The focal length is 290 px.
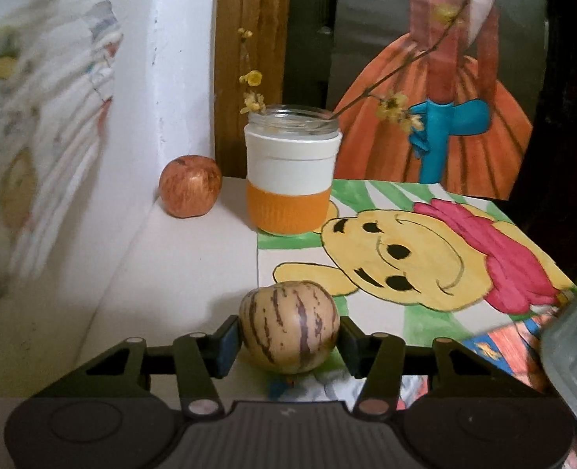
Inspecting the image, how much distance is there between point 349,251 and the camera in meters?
0.255

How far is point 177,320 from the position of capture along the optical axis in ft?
0.569

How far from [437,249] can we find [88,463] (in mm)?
301

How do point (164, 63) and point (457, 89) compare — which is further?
point (457, 89)

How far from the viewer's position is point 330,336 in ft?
0.399

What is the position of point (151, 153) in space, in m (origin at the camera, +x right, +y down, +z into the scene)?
(-0.149, -0.091, 0.286)

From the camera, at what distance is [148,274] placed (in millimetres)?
204

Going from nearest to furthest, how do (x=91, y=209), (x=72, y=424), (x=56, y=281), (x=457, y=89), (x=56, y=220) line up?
1. (x=72, y=424)
2. (x=56, y=220)
3. (x=56, y=281)
4. (x=91, y=209)
5. (x=457, y=89)

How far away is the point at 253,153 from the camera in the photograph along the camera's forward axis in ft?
0.761

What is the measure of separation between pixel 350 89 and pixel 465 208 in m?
0.307

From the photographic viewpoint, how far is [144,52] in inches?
8.96

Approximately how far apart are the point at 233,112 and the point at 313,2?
0.316m

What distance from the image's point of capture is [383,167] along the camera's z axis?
59.5cm

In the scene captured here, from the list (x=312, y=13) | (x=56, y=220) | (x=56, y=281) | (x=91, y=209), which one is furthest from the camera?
(x=312, y=13)

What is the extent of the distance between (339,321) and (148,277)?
0.149 m

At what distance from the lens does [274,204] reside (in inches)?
9.73

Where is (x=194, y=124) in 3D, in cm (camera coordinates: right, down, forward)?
(-10.6, -12.6, 30.3)

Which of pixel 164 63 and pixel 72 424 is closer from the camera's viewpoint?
pixel 72 424

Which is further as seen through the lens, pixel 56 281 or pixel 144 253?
pixel 144 253

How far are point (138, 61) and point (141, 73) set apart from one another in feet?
0.050

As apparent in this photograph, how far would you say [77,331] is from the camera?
0.142m

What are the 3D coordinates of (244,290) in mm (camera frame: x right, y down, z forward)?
(-32, 40, 204)

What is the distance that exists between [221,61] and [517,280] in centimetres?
38.6
